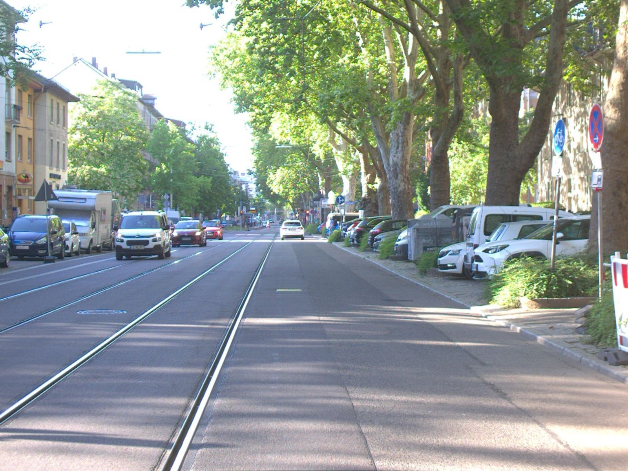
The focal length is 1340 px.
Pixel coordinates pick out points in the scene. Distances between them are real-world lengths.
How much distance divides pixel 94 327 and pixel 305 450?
998 cm

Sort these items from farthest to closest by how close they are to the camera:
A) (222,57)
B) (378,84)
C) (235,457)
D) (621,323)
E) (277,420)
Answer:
(222,57), (378,84), (621,323), (277,420), (235,457)

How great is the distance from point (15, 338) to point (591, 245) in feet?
42.3

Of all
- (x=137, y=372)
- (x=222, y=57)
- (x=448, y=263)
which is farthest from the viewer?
(x=222, y=57)

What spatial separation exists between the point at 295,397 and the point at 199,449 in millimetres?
2689

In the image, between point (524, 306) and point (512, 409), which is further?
point (524, 306)

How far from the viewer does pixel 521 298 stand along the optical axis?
22258mm

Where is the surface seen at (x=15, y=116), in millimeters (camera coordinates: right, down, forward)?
(-17139, -6818, 77304)

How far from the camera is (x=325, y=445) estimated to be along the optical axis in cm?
899

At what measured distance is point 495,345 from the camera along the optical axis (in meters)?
16.6

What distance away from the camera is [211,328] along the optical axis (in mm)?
18450

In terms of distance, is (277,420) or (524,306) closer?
(277,420)

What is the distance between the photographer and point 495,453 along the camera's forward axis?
8.89 meters

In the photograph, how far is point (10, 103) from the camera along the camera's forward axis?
75.6 metres

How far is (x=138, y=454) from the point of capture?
28.3 feet

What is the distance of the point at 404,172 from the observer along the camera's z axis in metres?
62.8

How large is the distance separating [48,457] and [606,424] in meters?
4.36

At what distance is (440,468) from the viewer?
27.3 feet

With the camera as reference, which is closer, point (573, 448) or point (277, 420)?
point (573, 448)

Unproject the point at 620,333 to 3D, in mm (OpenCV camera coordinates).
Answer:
(3349, 1064, 14695)

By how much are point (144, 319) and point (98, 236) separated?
42.1 metres

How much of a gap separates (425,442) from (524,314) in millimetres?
12588

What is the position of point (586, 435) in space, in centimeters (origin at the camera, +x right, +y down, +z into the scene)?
(197, 143, 972)
